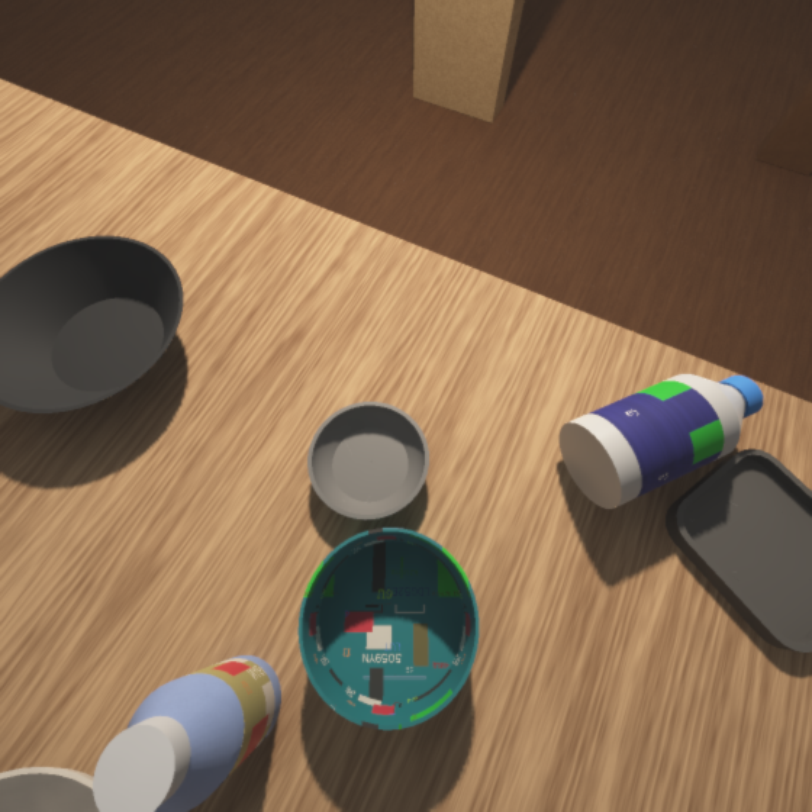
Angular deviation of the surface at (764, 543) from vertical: 90°
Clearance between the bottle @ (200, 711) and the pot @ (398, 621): 1.1 in
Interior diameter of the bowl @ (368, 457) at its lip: 3.1 in
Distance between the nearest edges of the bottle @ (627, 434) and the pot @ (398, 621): 4.3 in
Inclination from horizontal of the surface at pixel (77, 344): 0°
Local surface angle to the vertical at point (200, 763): 29°
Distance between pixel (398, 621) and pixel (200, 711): 4.9 in
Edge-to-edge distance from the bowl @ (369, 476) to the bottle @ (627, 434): 3.8 in
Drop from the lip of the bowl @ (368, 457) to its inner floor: 0.7 in
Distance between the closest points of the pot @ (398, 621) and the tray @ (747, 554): 6.0 in
